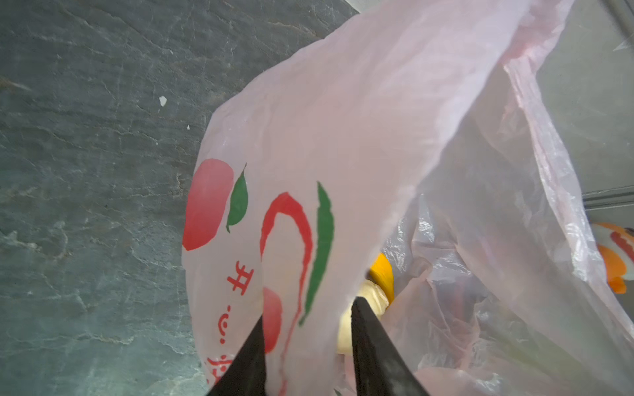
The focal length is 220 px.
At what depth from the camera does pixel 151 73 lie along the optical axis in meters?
0.228

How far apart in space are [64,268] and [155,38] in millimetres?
222

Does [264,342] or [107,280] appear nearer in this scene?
[264,342]

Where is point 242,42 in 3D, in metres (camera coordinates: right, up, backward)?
(-0.094, 0.179, -0.283)

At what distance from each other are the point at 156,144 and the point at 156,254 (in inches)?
3.88

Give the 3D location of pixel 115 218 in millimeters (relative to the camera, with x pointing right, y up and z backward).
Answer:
(-173, -22, -191)

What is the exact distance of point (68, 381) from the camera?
16.0cm

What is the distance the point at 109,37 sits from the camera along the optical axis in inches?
8.65

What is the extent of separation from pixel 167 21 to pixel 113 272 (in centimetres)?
25.0

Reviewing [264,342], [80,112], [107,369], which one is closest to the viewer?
[264,342]

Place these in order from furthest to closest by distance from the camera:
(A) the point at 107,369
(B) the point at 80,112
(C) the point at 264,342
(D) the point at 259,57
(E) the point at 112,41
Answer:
(D) the point at 259,57
(E) the point at 112,41
(B) the point at 80,112
(A) the point at 107,369
(C) the point at 264,342

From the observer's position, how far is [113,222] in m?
0.190

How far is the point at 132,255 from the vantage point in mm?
190

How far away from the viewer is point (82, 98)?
0.200 metres

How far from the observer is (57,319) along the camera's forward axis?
164 mm

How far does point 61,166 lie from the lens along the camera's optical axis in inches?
7.23

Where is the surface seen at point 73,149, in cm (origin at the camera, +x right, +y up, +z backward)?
(-20.8, 3.3, -18.9)

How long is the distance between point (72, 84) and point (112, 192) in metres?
0.100

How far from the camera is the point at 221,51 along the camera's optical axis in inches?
10.51

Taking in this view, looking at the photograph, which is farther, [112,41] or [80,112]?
[112,41]

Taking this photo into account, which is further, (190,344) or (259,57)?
(259,57)

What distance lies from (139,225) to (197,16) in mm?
235
